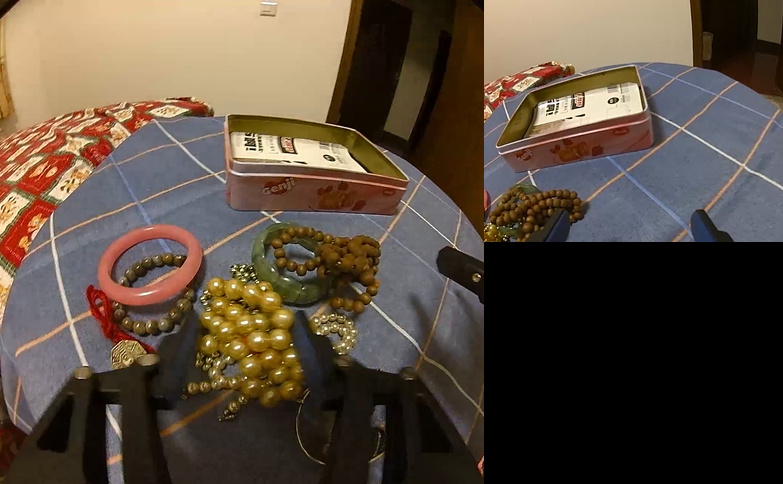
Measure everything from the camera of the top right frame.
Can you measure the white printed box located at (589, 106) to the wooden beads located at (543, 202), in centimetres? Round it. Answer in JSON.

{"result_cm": 20}

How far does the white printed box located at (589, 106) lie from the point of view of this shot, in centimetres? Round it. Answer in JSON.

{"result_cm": 32}

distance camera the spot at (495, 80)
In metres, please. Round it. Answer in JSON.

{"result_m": 1.73}

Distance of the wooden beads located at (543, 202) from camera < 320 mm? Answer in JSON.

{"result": true}

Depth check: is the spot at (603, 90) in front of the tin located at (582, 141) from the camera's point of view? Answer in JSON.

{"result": false}

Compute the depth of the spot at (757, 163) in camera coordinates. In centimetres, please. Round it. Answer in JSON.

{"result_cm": 17}

